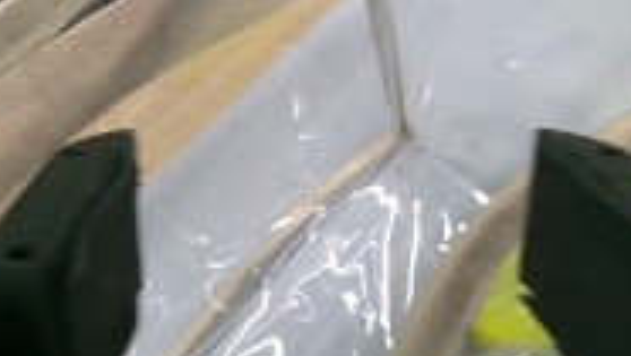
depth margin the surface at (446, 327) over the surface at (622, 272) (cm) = 3
